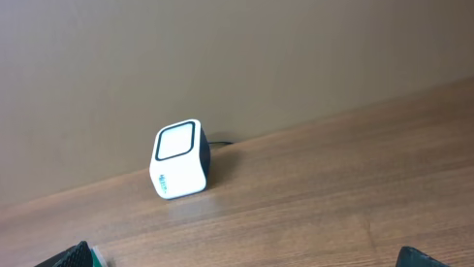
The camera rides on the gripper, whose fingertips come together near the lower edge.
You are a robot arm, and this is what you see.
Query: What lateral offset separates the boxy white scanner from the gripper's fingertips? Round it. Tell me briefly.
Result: Looks like 10 centimeters left.
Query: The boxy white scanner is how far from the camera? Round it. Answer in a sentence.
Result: That's 51 centimeters.
